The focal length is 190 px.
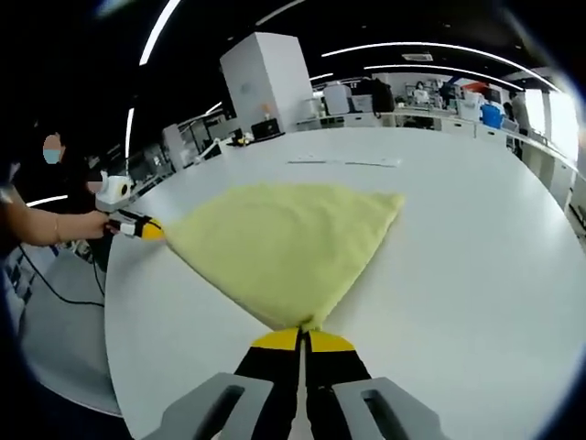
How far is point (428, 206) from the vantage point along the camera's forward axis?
0.212 m

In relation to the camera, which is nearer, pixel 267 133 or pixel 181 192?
pixel 181 192

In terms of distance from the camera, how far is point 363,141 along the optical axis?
54.6cm

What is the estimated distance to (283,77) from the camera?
2307mm

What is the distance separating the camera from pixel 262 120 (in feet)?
8.989

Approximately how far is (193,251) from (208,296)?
10.2cm

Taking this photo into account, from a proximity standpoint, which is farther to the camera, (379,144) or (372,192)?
(379,144)

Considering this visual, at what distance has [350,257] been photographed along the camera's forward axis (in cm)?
16.4

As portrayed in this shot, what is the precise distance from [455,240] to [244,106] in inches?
142.69

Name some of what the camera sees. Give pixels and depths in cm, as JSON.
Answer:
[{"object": "strip", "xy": [343, 162], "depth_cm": 40.8}]

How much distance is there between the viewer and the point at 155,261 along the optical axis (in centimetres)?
26.5

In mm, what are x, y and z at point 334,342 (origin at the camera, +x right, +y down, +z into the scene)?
(18, 54, 88)

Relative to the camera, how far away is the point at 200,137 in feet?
14.288

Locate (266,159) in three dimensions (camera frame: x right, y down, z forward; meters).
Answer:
(-0.112, -0.262, 0.615)

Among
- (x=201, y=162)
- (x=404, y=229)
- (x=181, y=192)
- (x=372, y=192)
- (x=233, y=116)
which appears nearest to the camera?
(x=404, y=229)

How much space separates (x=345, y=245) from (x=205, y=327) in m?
0.150

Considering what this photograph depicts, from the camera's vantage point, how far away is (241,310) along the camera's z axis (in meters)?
0.153

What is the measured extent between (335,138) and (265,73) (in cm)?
262.1
